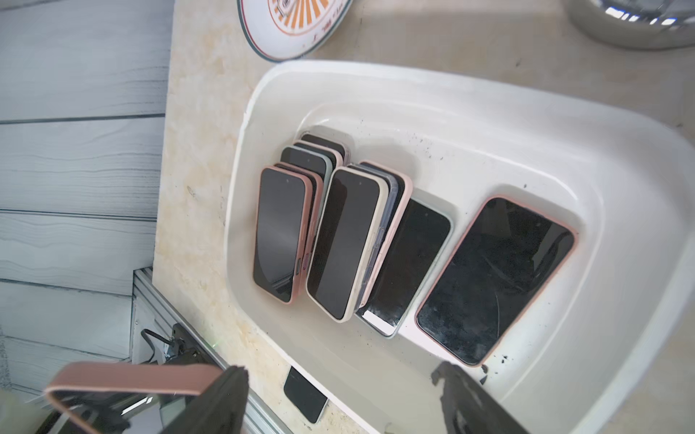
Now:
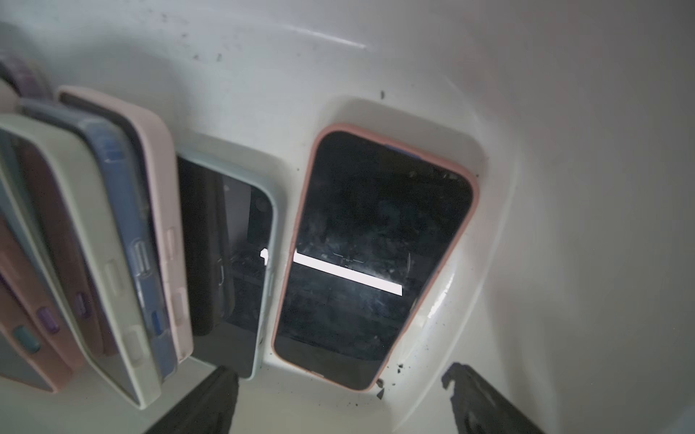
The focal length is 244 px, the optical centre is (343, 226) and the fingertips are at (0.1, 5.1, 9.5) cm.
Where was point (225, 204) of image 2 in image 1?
[423, 222]
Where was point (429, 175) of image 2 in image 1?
[549, 226]
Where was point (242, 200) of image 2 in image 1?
[434, 221]
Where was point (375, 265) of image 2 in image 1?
[505, 271]
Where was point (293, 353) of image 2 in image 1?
[428, 323]
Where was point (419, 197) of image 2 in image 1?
[540, 237]
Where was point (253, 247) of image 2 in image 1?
[430, 246]
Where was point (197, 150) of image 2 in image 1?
[415, 195]
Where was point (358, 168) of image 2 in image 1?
[505, 217]
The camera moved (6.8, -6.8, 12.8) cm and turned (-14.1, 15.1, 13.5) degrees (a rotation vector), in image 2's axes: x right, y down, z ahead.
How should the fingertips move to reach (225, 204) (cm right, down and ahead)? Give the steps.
Same point in image 1: (423, 222)
Lens distortion: small
Without the rotation = (423, 222) rotated by (14.1, -15.1, -13.5) degrees = (348, 151)
Shift in x = 348 - 225 = 123 px
Pixels from centre = 348 - 343 = 5 px
Depth = (focal length * move right - pixels from centre * move ahead) / shift = (244 * 6.8 - 5 * 12.8) / 123 = (1659.2 - 64) / 123 = 1595.2 / 123 = 13.0 cm
Right of the camera = (x - centre x) * depth / focal length = (225 - 343) * 13.0 / 244 = -6.3 cm
Down from the camera = (y - centre y) * depth / focal length = (204 - 226) * 13.0 / 244 = -1.2 cm
Offset = (right, down, depth) - fingertips = (-6.3, -1.2, 13.0) - (0.1, 5.1, 9.5) = (-6.4, -6.3, 3.5) cm
Between the fingers? no
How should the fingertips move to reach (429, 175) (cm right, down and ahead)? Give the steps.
Same point in image 1: (549, 226)
Lens distortion: small, but non-square pixels can throw off triangulation
Estimated depth ≈ 10.7 cm
Right of the camera = (x - centre x) * depth / focal length = (429 - 343) * 10.7 / 244 = 3.8 cm
Down from the camera = (y - centre y) * depth / focal length = (175 - 226) * 10.7 / 244 = -2.2 cm
Offset = (right, down, depth) - fingertips = (3.8, -2.2, 10.7) - (0.1, 5.1, 9.5) = (3.7, -7.3, 1.2) cm
Between the fingers? no
